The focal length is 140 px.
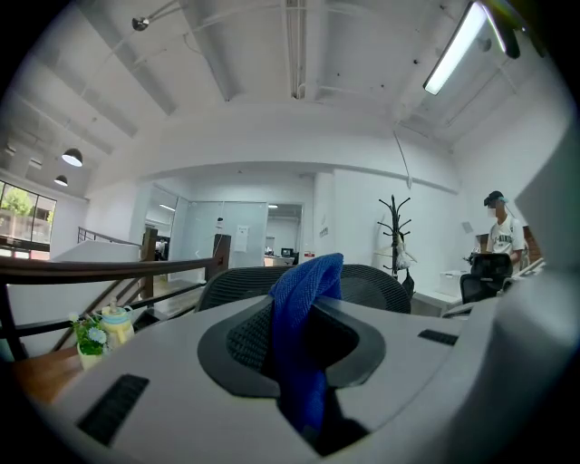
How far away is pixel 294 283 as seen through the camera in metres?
0.088

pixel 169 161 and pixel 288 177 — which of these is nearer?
pixel 169 161

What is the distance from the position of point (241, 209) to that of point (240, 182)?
2.482ft

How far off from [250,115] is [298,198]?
2.136 meters

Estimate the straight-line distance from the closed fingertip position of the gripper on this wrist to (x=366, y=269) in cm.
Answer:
19.1

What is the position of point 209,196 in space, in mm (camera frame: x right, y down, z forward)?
(-2172, -944, 3456)

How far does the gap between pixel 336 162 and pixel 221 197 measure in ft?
10.158

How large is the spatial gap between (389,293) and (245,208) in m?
3.553

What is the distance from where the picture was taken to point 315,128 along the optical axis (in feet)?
5.016

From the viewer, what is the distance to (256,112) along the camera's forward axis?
1.638 meters

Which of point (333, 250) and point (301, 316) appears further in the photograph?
point (333, 250)

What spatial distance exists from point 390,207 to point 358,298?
1370 millimetres

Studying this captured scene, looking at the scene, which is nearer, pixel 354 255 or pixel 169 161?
pixel 354 255

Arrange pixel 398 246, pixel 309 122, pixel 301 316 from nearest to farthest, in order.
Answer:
pixel 301 316, pixel 398 246, pixel 309 122

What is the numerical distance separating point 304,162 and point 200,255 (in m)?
3.453

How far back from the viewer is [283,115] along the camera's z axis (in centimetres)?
159.7

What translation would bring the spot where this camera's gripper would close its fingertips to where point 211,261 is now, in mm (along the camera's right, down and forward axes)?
(-766, 260, 1133)

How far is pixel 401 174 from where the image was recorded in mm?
1362

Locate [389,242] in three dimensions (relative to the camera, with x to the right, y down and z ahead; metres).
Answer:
(1.117, 0.137, 1.308)

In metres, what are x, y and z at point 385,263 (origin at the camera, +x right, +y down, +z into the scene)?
(1.030, 0.351, 1.246)

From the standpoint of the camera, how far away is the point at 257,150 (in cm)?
151.9

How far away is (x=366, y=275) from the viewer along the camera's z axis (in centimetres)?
22.3

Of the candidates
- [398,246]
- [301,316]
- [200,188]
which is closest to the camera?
[301,316]

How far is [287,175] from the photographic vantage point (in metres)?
3.441

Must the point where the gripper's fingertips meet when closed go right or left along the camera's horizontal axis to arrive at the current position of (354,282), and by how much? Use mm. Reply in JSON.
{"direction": "right", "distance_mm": 106}

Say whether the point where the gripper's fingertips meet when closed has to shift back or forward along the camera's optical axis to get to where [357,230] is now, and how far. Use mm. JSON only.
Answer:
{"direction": "forward", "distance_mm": 1251}

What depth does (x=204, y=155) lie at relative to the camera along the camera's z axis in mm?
1572
